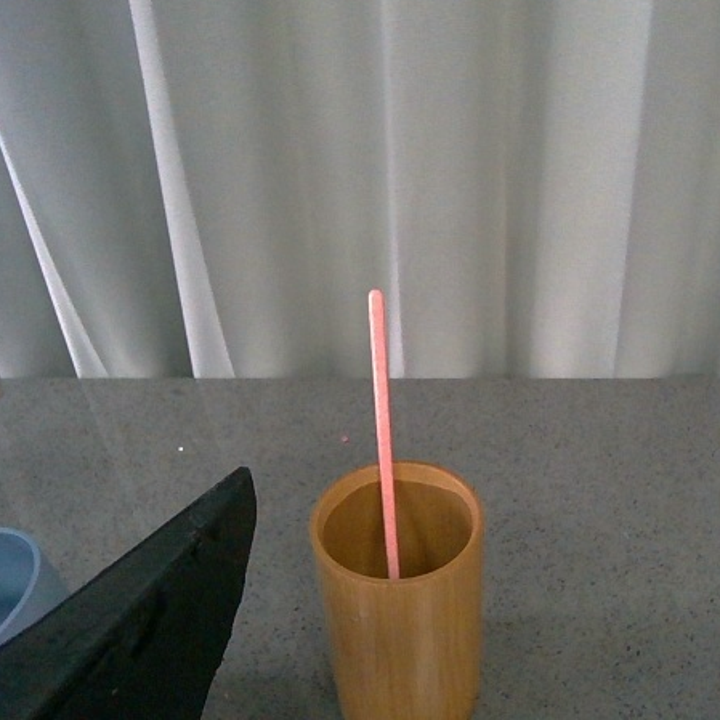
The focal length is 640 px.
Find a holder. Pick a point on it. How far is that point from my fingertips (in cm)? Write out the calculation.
Where the fingertips would meet: pixel (502, 487), depth ≈ 10.0 cm
Holder: pixel (400, 624), depth ≈ 27.8 cm
Forward = object depth − fingertip depth = 27.8 − 10.0 = 17.8 cm
Right of the fingertips ≈ -3.1 cm
Down from the fingertips ≈ 10.0 cm
Total distance = √(forward² + right² + down²) = √(17.8² + (-3.1)² + 10.0²) = 20.7 cm
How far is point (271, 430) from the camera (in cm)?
57.3
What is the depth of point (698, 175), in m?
0.544
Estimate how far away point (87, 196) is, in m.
0.557
